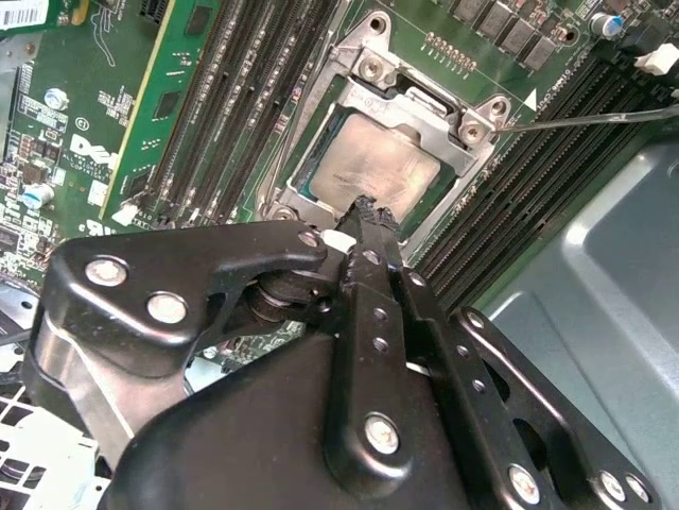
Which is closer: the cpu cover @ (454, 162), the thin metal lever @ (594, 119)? the thin metal lever
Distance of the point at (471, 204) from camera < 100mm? no
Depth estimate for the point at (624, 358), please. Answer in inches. ~5.7in
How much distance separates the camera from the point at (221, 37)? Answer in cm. ~14.7cm
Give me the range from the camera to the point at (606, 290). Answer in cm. ~16.3cm
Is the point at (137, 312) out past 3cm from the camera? yes
